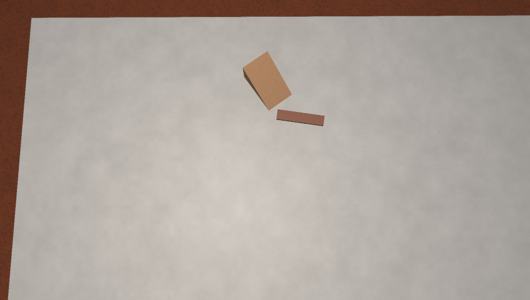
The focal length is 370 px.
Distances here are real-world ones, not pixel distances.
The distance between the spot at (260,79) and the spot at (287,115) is 112 millimetres.
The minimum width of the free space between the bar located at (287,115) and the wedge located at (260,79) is 12 millimetres.
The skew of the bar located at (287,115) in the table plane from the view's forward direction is 83 degrees.
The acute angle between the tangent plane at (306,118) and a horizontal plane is 0 degrees.
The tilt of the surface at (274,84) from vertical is 59 degrees.
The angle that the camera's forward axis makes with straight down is 8 degrees.
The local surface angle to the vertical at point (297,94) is 90 degrees.
